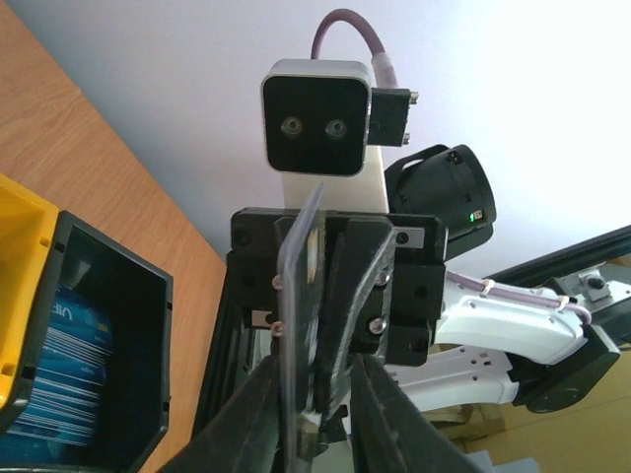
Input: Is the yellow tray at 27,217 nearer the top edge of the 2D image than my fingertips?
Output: Yes
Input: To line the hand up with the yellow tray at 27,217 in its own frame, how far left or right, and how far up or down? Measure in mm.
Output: Left by 201 millimeters and down by 26 millimeters
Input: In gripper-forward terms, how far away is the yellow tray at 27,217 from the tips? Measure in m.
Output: About 0.172 meters
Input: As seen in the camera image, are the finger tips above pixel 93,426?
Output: Yes
